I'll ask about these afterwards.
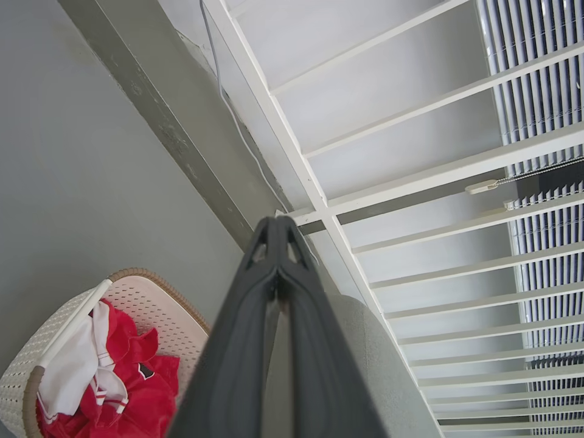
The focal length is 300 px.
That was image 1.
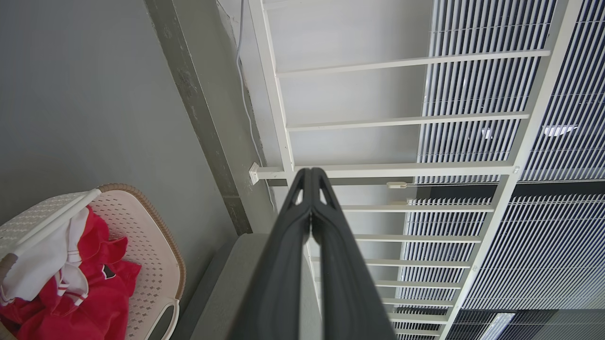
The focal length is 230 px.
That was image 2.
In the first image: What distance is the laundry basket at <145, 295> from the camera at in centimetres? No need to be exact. It's roughly 43 cm from the lens.
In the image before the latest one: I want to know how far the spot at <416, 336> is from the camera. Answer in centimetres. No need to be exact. Maybe 130 cm.
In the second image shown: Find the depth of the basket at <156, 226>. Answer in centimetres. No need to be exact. Maybe 41 cm.
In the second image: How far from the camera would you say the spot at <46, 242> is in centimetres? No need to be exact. 30 cm from the camera.
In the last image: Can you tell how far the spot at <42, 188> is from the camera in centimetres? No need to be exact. It's roughly 34 cm from the lens.
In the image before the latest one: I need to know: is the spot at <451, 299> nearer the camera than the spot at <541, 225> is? nope
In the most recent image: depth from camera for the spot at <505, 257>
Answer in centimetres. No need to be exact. Looks like 110 cm.
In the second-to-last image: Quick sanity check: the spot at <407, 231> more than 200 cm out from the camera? nope
